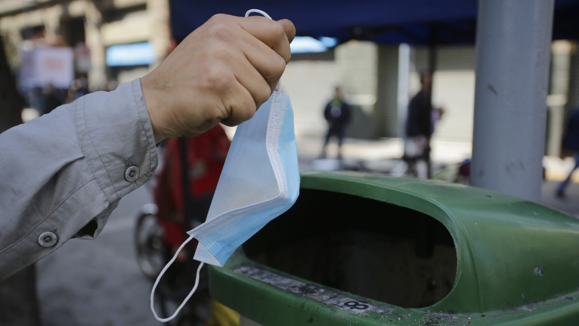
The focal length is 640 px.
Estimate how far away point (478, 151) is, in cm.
68.0
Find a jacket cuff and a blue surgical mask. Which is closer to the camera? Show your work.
Jacket cuff: at (117, 138), depth ~ 45.8 cm
Blue surgical mask: at (248, 186), depth ~ 51.0 cm
Comparison: 45.8 < 51.0
Closer: jacket cuff
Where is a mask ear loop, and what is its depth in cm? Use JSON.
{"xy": [160, 277], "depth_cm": 46.5}
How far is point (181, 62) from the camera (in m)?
0.458
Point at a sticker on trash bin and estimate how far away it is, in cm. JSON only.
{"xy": [305, 290], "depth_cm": 54.2}
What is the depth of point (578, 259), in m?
0.538
